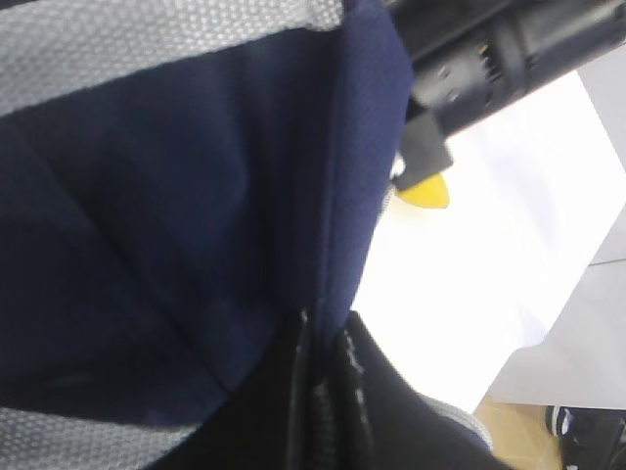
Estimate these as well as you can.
[INFO] distance from camera to the spot at pixel x=395, y=426: 2.8 inches.
[INFO] the spot at pixel x=430, y=453 depth value: 2.5 inches.
[INFO] the spot at pixel x=289, y=420 distance from viewpoint: 2.9 inches.
